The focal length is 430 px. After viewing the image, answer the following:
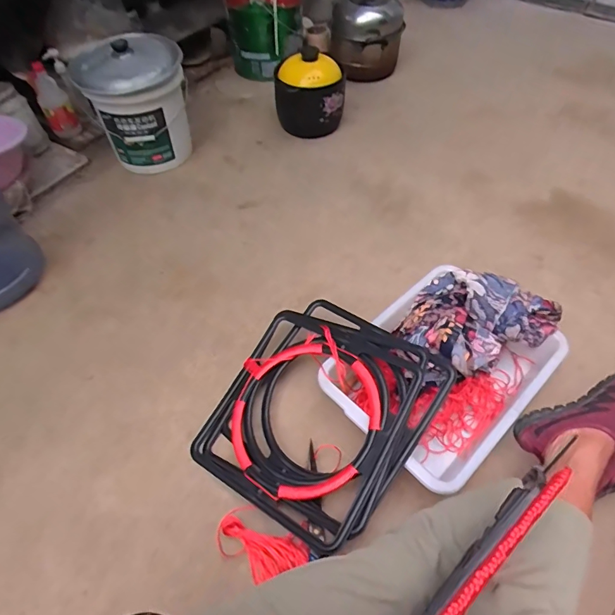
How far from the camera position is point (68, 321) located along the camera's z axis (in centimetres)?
96.2

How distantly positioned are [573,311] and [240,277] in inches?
31.12

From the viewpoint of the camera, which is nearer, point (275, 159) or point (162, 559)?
point (162, 559)

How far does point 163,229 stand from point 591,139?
147.1 centimetres

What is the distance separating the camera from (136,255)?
1.044 m

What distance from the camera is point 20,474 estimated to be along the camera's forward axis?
2.684ft

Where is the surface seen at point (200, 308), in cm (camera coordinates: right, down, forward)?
(-25.7, 0.2, 103.5)

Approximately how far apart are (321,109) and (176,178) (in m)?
0.491

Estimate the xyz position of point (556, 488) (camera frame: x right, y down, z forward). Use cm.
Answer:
(19.5, 14.2, 33.9)

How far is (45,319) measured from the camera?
39.63 inches

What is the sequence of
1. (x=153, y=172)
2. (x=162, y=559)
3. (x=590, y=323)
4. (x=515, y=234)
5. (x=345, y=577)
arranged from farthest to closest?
(x=153, y=172)
(x=515, y=234)
(x=590, y=323)
(x=162, y=559)
(x=345, y=577)

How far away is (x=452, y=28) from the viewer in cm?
188.1

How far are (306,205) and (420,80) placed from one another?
81.9cm

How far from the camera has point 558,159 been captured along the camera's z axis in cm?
143.6

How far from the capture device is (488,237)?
44.52 inches

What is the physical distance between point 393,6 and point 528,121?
0.644 meters

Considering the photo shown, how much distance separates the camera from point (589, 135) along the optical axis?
1.538 meters

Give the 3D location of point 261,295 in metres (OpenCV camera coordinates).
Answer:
(-0.111, -0.030, 1.043)

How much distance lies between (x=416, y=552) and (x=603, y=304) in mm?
856

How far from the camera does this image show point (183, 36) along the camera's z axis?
1643 millimetres

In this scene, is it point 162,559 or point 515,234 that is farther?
point 515,234

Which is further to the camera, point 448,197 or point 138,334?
point 448,197

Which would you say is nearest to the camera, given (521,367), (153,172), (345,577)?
(345,577)
